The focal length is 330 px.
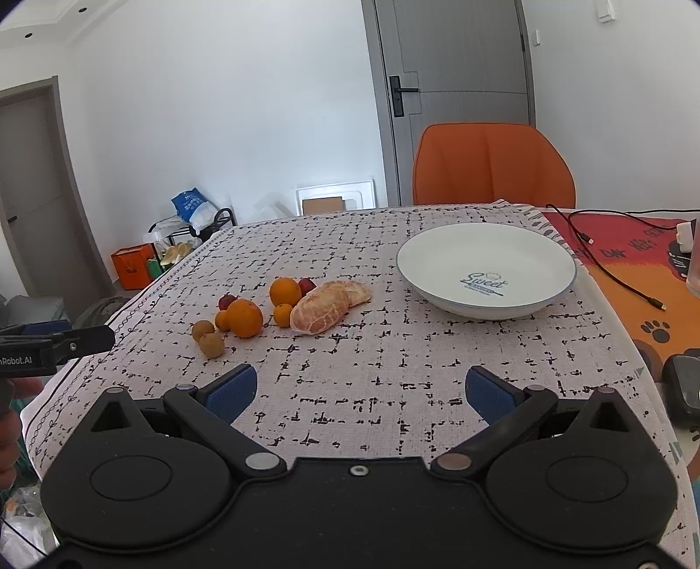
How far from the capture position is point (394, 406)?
0.773 ft

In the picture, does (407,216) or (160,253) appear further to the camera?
(160,253)

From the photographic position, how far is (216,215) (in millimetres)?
1828

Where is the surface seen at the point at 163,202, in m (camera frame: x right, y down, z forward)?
(-1.434, -0.635, 2.026)

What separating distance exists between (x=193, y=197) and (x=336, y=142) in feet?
3.256

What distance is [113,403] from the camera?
0.067m

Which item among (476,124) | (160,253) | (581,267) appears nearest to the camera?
(581,267)

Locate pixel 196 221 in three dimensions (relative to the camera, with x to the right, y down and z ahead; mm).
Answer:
(-1017, -422, 1825)

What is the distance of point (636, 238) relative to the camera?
0.429 metres

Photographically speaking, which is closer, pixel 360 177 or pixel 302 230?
pixel 302 230

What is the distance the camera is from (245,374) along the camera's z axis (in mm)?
119

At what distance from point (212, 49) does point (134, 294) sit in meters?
1.932

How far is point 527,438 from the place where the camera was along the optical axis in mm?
65

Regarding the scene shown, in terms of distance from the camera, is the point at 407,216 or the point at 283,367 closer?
the point at 283,367

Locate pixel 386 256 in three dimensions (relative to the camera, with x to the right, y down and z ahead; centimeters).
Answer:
(3.8, -4.5, 45.2)

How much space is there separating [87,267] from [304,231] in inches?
103.96

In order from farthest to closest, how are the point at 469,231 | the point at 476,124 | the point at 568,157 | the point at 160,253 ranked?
the point at 160,253
the point at 568,157
the point at 476,124
the point at 469,231

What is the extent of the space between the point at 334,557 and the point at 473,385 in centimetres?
9.5

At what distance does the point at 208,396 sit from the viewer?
0.093 m

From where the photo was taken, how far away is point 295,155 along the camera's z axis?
1783mm

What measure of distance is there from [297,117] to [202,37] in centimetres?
89.5

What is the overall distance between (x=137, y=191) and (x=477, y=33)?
2520 millimetres

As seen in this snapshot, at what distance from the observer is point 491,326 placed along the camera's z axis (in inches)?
11.79
